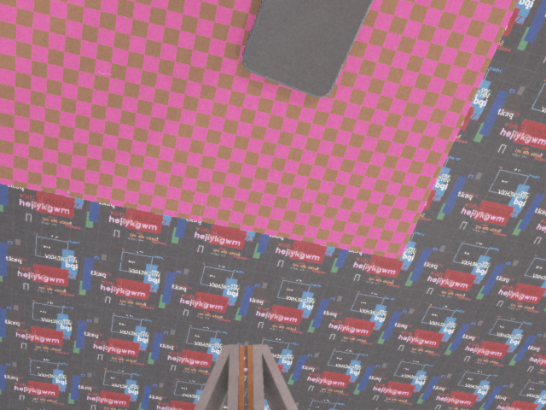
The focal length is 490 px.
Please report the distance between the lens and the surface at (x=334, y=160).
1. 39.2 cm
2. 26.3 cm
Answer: 1
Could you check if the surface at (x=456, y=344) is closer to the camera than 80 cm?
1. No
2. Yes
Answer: 1
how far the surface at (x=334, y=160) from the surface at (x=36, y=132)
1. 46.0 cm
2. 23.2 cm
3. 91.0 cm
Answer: 2
